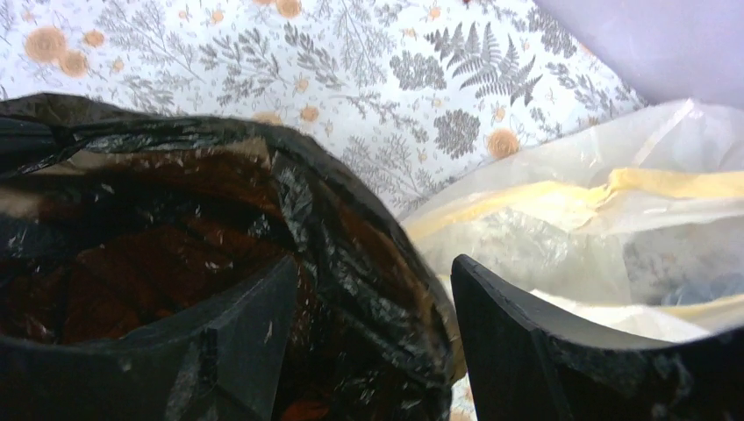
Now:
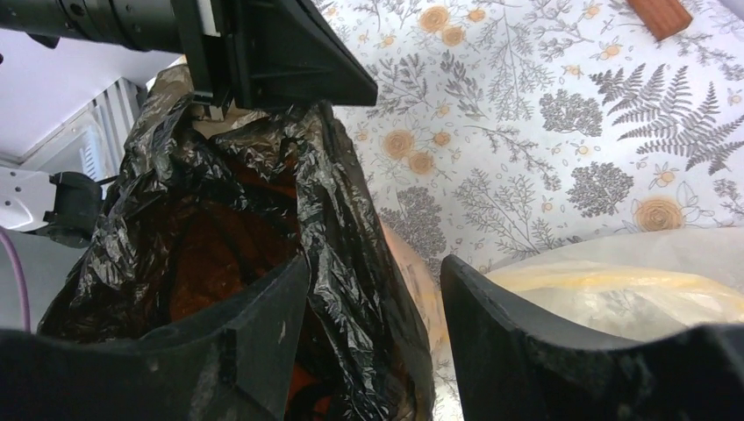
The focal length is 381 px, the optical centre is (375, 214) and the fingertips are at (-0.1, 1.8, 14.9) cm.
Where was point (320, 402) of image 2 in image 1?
[287, 412]
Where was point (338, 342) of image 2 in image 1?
[365, 321]
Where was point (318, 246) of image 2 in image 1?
[318, 238]
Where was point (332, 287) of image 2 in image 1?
[347, 275]
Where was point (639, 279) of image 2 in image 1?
[514, 196]
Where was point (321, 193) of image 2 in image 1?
[306, 184]
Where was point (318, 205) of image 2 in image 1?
[306, 197]
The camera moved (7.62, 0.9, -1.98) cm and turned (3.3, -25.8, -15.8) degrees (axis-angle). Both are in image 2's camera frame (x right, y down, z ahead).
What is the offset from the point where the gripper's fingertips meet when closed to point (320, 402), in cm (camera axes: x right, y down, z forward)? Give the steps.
In image 1: (287, 412)
Lens distortion: small
Without the rotation = (287, 412) rotated by (-3.3, 25.8, 15.8) degrees = (405, 426)
Disparity in x = 405 − 320 = 85 px
Pixels from centre = 405 − 375 = 30 px
Depth = (focal length × move right − pixels from centre × move ahead) / disparity = (381 × 7.62 − 30 × (-1.98)) / 85 = (2903.22 − (-59.4)) / 85 = 2962.62 / 85 = 34.9 cm
Right of the camera = (x − centre x) × depth / focal length = (320 − 375) × 34.9 / 381 = -5.0 cm
Down from the camera = (y − centre y) × depth / focal length = (402 − 214) × 34.9 / 381 = 17.2 cm
From the fingertips = (right, down, depth) − fingertips = (-5.0, 17.2, 34.9) − (-0.1, 1.8, 14.9) = (-4.9, 15.4, 20.0) cm
Would the fingertips close on that exact spot? no
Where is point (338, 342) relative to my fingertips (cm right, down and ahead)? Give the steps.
In image 1: (365, 321)
Lens distortion: small
Without the rotation = (365, 321) rotated by (-3.3, 25.8, 15.8) degrees = (509, 372)
Disparity in x = 509 − 338 = 171 px
Pixels from centre = 509 − 375 = 134 px
Depth = (focal length × move right − pixels from centre × move ahead) / disparity = (381 × 7.62 − 134 × (-1.98)) / 171 = (2903.22 − (-265.32)) / 171 = 3168.54 / 171 = 18.5 cm
Right of the camera = (x − centre x) × depth / focal length = (338 − 375) × 18.5 / 381 = -1.8 cm
Down from the camera = (y − centre y) × depth / focal length = (342 − 214) × 18.5 / 381 = 6.2 cm
From the fingertips = (right, down, depth) − fingertips = (-1.8, 6.2, 18.5) − (-0.1, 1.8, 14.9) = (-1.7, 4.4, 3.6) cm
Would the fingertips close on that exact spot? no
